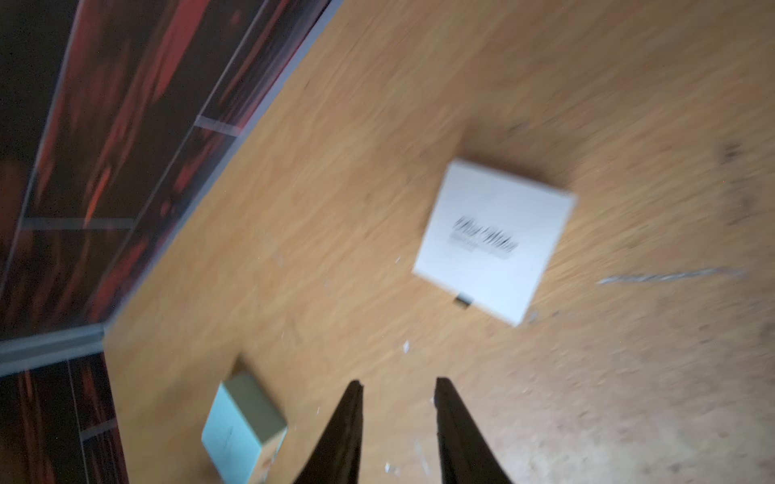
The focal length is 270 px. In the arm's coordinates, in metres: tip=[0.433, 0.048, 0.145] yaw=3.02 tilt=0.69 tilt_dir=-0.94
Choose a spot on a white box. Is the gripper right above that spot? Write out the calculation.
White box: pixel (499, 217)
Spot straight below the gripper: (482, 314)
Error right in the picture ≈ 0.018 m
Error up in the picture ≈ 0.068 m
Picture right, in the arm's axes = (cos(yaw), sin(yaw)) = (cos(3.02), sin(3.02)) = (-0.993, 0.121)
Picture up, in the arm's axes = (-sin(yaw), cos(yaw)) = (-0.121, -0.993)
Move = error right * picture right + error up * picture up = 0.018 * (-0.993, 0.121) + 0.068 * (-0.121, -0.993) = (-0.026, -0.065) m
New position = tip + move = (0.433, 0.048) + (-0.026, -0.065) = (0.407, -0.017) m
Distance to move = sqrt((-0.026)^2 + (-0.065)^2) = 0.070 m
Lined up (within 0.02 m)? 0.070 >= 0.02, so no
